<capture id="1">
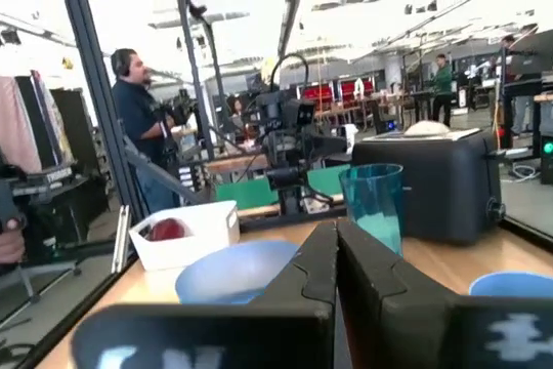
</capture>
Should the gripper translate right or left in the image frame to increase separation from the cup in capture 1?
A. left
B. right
A.
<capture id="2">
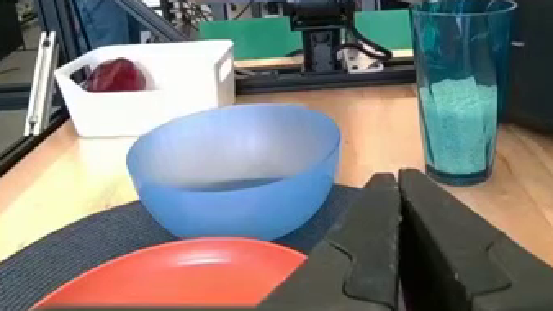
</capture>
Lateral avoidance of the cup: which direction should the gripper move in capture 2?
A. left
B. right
A.
